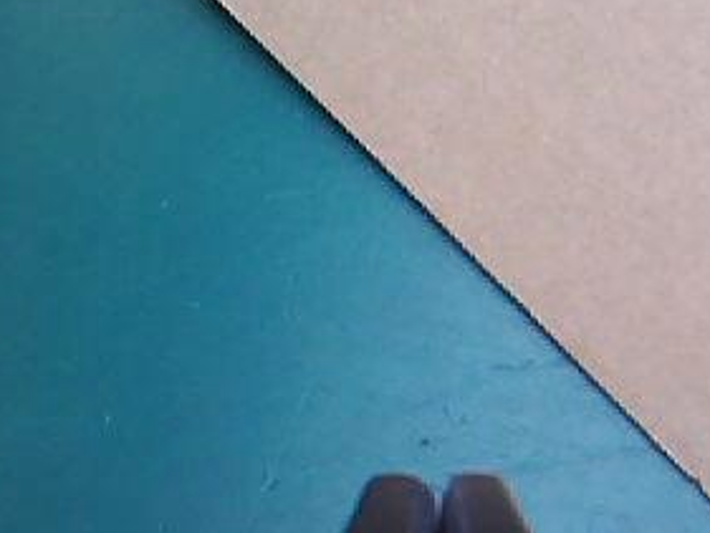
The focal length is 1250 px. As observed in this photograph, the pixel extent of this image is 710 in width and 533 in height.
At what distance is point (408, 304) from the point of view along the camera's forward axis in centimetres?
22.7

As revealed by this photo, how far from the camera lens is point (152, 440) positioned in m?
0.22

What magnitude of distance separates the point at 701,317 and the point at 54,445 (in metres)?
0.12

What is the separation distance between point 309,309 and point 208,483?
3.6cm

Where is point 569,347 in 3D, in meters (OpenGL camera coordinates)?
(0.038, -0.014, -0.221)

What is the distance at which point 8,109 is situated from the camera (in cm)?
25.3

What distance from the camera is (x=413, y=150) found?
0.788 ft

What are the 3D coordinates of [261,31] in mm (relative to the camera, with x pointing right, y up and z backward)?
(-19, 48, -253)

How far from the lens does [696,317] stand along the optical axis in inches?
8.68

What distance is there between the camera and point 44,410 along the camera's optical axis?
0.750 feet

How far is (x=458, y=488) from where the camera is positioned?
0.12 meters

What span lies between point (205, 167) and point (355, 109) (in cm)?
3.1

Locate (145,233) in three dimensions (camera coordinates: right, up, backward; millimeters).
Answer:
(-40, 6, -239)

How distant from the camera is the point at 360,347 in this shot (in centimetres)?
22.5

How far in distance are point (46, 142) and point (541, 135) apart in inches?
3.83

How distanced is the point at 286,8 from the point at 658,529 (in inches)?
4.96

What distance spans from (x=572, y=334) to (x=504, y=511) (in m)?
0.12

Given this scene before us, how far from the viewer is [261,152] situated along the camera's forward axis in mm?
242
